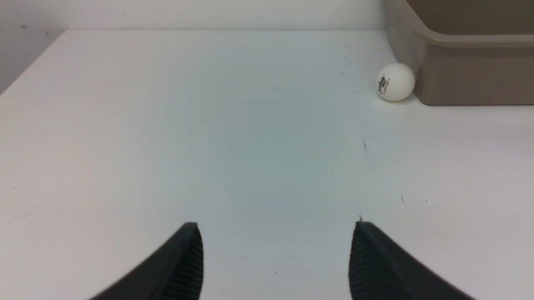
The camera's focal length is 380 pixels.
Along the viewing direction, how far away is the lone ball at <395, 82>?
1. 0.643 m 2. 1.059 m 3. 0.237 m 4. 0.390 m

4

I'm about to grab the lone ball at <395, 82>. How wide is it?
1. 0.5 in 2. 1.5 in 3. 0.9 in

2

